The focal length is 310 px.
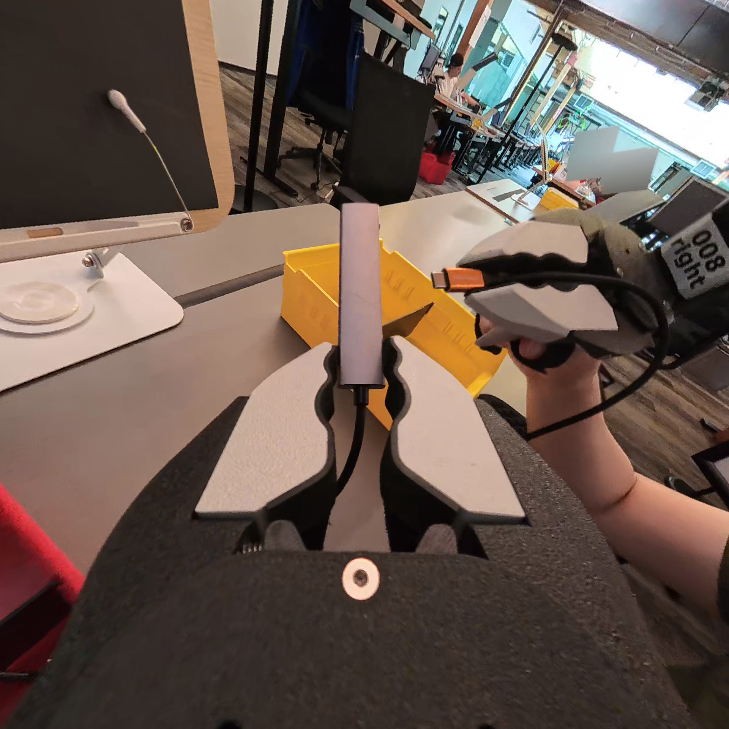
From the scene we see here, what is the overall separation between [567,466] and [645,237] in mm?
2461

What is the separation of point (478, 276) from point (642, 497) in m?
0.39

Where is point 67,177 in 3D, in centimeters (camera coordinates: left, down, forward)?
(21.1, -13.3, 21.8)

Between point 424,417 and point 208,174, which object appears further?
point 208,174

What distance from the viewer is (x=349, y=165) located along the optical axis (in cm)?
124.1

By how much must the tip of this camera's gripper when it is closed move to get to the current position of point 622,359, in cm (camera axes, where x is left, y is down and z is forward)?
(-238.5, -3.5, 268.2)

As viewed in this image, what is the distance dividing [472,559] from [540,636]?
12 millimetres

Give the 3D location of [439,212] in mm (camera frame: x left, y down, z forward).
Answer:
(-304, -613, 1234)

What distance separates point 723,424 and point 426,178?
13.838 ft

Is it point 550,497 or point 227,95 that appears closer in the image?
point 550,497

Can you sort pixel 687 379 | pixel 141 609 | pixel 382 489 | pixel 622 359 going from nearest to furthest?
pixel 141 609, pixel 382 489, pixel 622 359, pixel 687 379

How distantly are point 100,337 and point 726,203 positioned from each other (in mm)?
506

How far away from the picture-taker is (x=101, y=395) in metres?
0.29

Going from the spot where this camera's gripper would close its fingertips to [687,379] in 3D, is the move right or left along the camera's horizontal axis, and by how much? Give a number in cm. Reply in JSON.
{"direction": "right", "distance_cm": 335.3}

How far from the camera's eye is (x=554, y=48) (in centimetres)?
490.7

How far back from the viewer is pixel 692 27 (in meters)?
3.76

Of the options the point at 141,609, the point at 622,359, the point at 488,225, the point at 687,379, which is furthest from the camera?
the point at 687,379

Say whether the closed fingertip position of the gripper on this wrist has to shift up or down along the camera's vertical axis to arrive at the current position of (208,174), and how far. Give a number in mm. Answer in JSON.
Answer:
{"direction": "up", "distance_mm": 178}

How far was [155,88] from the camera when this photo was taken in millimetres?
244

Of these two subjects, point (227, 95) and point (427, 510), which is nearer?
point (427, 510)

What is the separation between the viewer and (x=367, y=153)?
1.26 metres

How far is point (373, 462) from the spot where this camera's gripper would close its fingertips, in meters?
0.25

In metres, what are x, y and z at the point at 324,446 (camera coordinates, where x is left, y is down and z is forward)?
(0.010, 0.021, 0.078)

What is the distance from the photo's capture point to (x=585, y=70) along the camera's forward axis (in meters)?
4.91

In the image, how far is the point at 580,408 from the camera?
11.60 inches

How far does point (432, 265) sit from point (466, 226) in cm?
54.0

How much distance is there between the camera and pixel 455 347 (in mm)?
506
